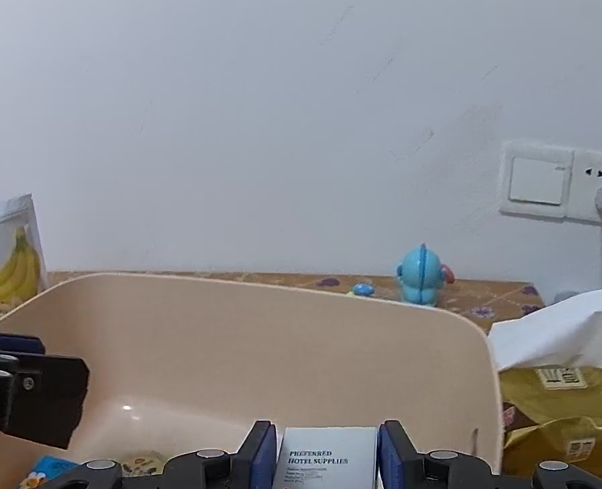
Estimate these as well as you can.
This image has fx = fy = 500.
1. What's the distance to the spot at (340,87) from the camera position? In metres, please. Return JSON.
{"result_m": 0.556}
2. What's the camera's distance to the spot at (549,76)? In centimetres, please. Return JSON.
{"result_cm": 51.4}
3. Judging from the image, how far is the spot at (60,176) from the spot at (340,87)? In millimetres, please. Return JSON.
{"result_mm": 392}
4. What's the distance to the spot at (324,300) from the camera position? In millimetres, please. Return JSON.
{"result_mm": 304}
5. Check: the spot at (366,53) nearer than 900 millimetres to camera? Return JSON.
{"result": true}
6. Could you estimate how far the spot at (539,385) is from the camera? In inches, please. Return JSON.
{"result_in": 11.1}
